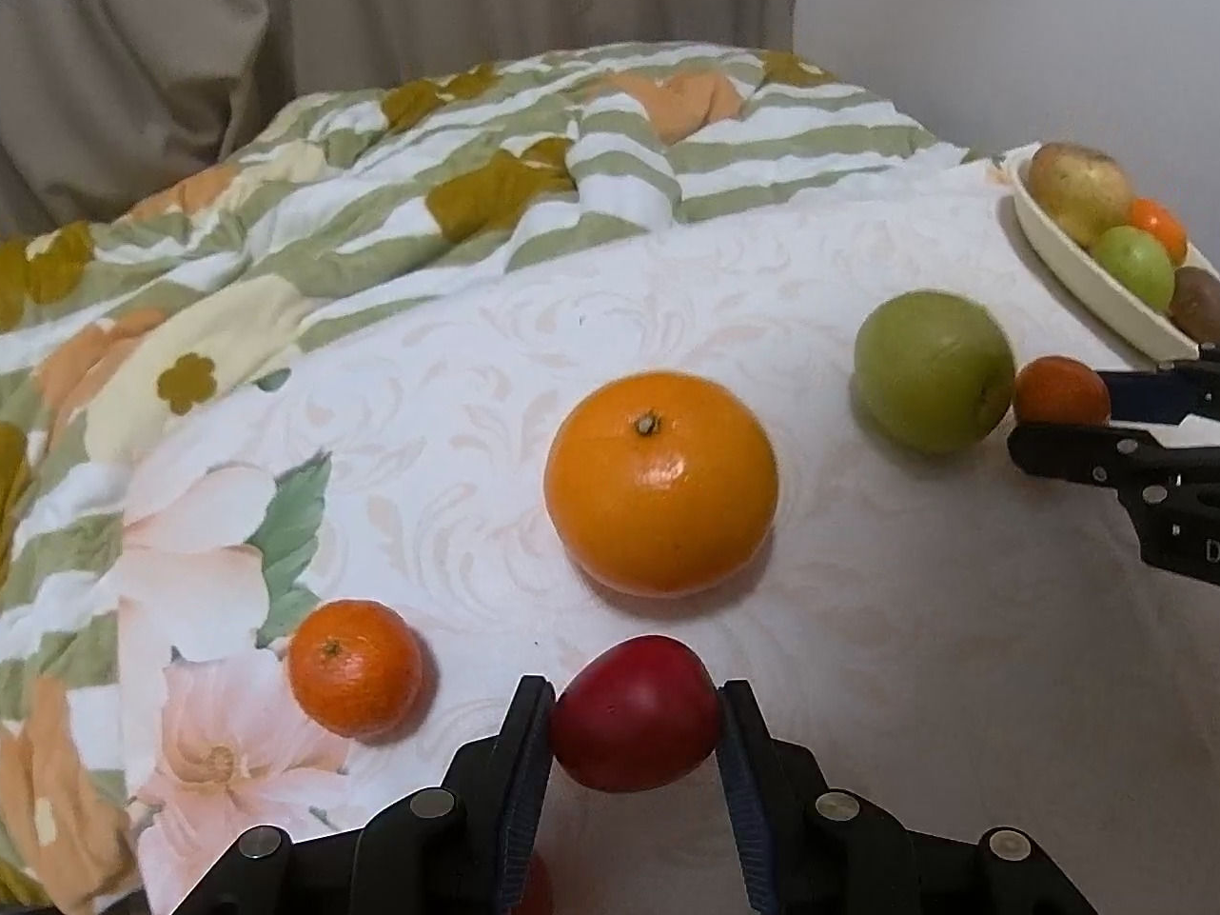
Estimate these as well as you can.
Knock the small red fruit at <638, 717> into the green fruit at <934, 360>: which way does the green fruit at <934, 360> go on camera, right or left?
right
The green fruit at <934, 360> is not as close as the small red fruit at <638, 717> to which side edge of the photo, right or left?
left
